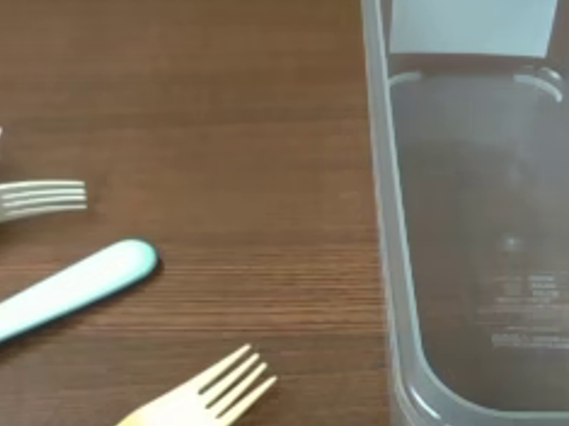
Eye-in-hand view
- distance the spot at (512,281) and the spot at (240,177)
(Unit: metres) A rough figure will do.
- 0.13 metres
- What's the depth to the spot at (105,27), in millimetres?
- 482 millimetres
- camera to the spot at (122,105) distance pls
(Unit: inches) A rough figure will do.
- 17 inches
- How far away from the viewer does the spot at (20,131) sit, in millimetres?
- 404 millimetres
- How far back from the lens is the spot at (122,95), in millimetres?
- 428 millimetres
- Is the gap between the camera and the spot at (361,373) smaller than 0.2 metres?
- no
